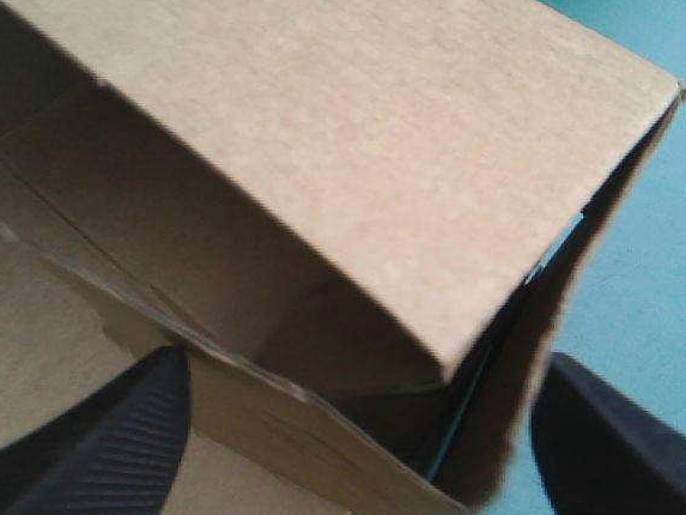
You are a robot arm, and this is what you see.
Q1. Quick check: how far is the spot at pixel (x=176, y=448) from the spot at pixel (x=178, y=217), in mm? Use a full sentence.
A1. Measured point to point, the spot at pixel (x=176, y=448) and the spot at pixel (x=178, y=217) are 211 mm apart.

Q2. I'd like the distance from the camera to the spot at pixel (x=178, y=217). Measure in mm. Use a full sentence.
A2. In this image, the depth of the spot at pixel (x=178, y=217) is roughly 313 mm.

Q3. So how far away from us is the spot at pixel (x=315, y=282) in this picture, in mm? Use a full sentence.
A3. The estimated depth of the spot at pixel (x=315, y=282) from the camera is 302 mm.

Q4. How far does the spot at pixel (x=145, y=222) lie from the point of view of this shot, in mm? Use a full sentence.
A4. The spot at pixel (x=145, y=222) sits 311 mm from the camera.

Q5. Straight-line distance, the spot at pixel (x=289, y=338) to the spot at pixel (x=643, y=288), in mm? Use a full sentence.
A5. The straight-line distance between the spot at pixel (x=289, y=338) and the spot at pixel (x=643, y=288) is 183 mm.

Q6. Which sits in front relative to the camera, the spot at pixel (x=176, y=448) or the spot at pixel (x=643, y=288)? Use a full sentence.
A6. Out of the spot at pixel (x=176, y=448) and the spot at pixel (x=643, y=288), closest to the camera is the spot at pixel (x=176, y=448).

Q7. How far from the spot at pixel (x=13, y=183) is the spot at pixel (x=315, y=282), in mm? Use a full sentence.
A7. The distance separating the spot at pixel (x=315, y=282) and the spot at pixel (x=13, y=183) is roughly 168 mm.

